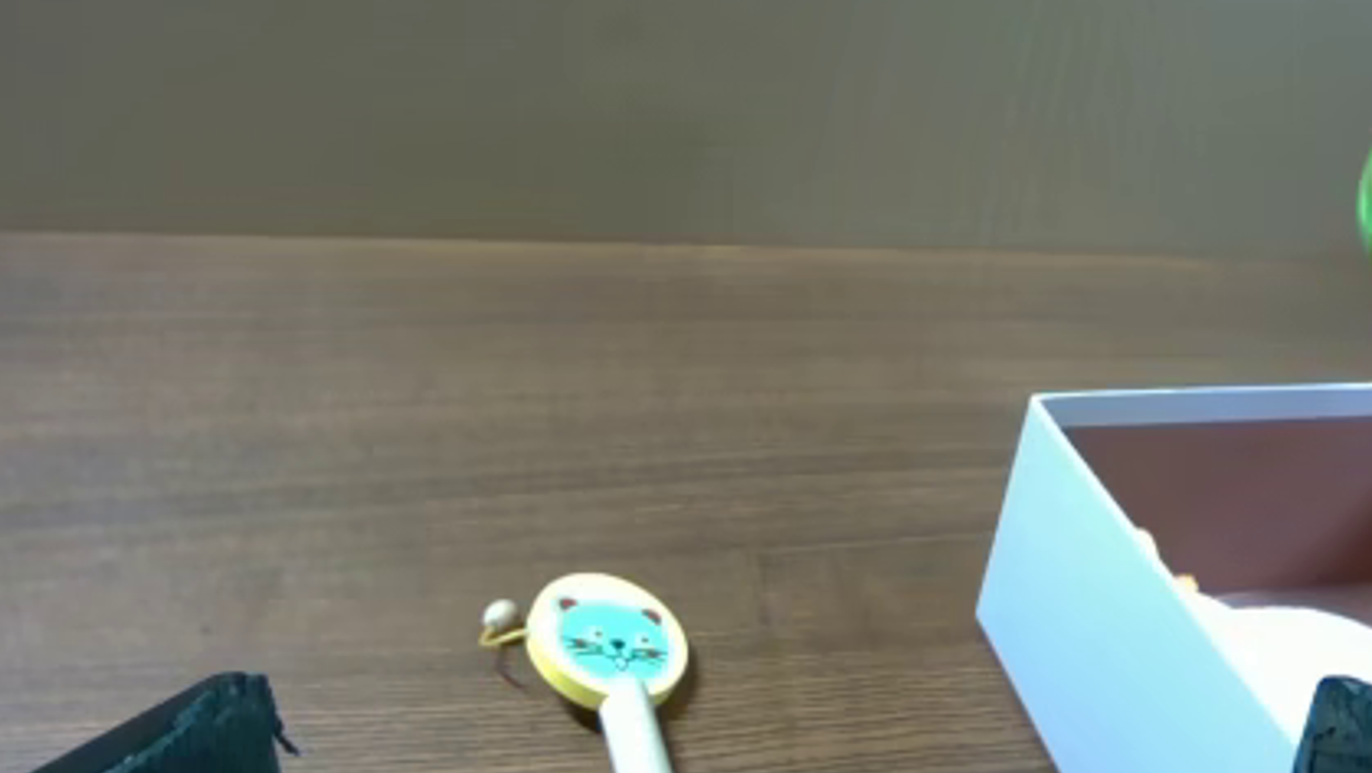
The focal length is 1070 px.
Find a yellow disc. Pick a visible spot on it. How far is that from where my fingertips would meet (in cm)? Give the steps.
Where the fingertips would meet: pixel (785, 729), depth: about 9.5 cm
Yellow disc: pixel (607, 633), depth: about 32.4 cm
Forward = object depth - fingertip depth = 32.4 - 9.5 = 22.9 cm
Right of the fingertips: about -5.7 cm
Down from the fingertips: about 5.2 cm
Distance = sqrt(forward^2 + right^2 + down^2) = sqrt(22.9^2 + (-5.7)^2 + 5.2^2) = 24.2 cm
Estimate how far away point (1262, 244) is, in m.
0.712
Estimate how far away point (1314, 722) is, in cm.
9.3
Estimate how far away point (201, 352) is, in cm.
47.0
